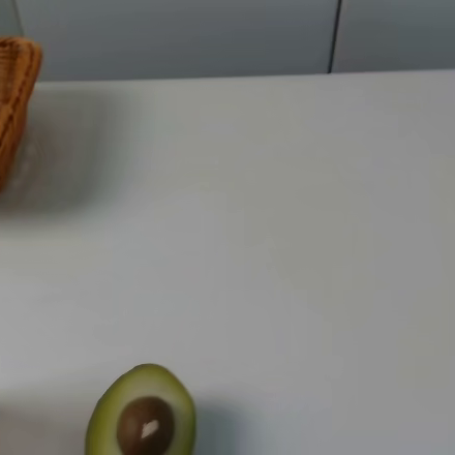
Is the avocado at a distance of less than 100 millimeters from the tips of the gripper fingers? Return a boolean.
false

